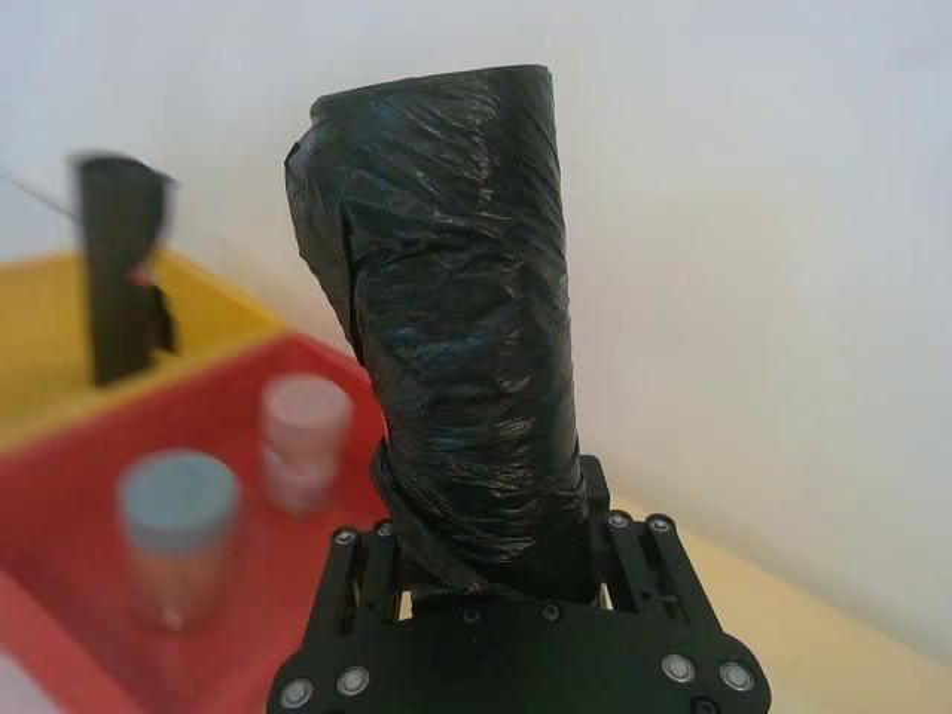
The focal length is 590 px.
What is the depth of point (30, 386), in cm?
39.9
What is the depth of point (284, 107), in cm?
43.3
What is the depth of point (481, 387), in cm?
11.4
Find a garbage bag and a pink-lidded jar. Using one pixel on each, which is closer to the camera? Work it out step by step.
Garbage bag: pixel (424, 201), depth ≈ 10.0 cm
Pink-lidded jar: pixel (305, 420), depth ≈ 33.2 cm
Comparison: 10.0 < 33.2
Closer: garbage bag
